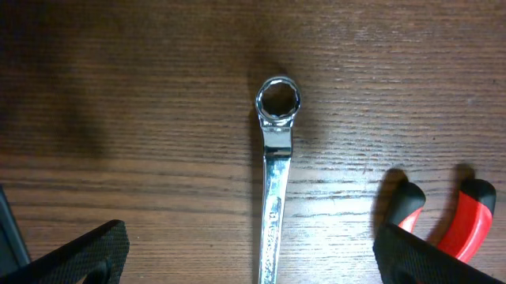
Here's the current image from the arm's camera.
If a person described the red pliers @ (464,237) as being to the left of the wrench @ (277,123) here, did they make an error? yes
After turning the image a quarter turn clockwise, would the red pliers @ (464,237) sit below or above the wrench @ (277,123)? below
